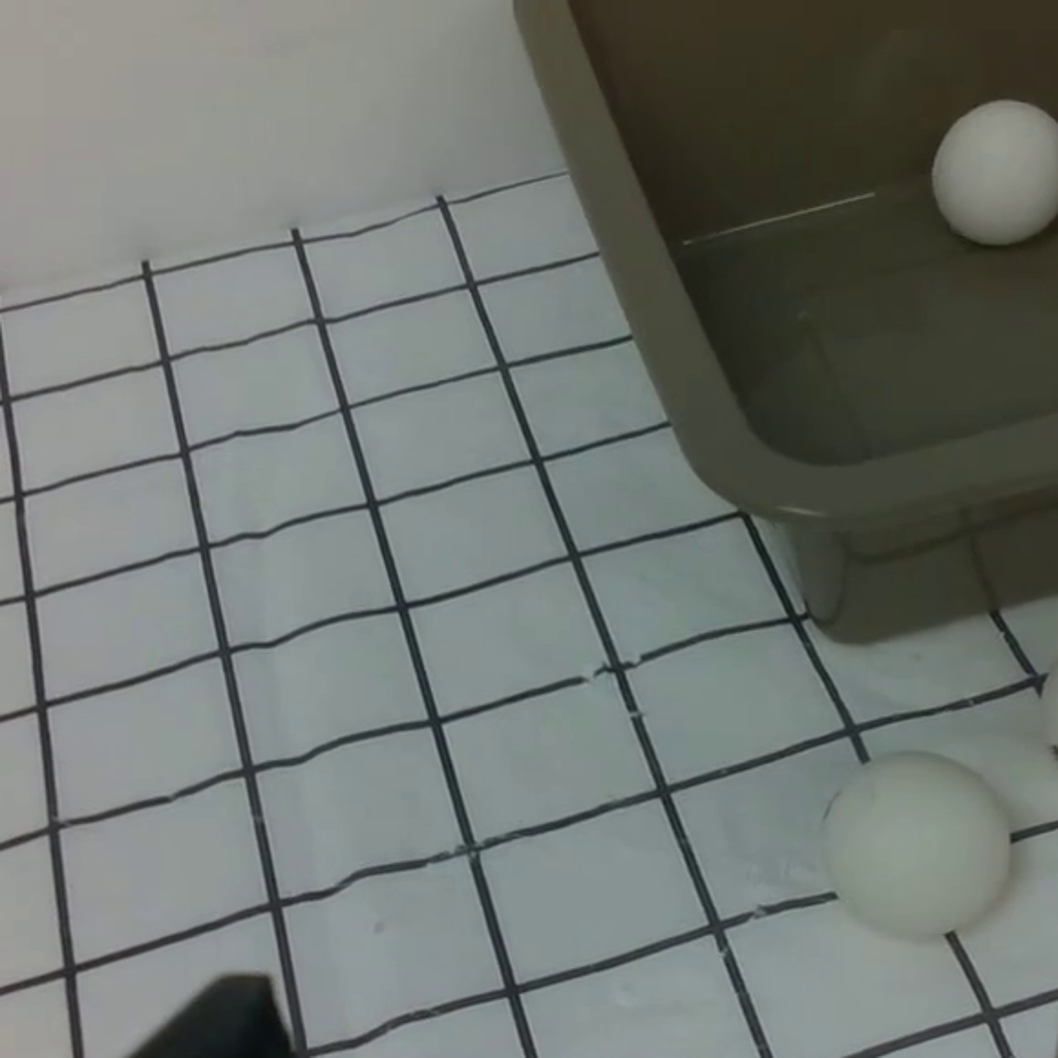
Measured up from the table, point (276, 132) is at 3.5 cm.
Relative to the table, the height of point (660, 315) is 8.9 cm.
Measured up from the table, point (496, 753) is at 0.0 cm.
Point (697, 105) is 4.7 cm above the table.
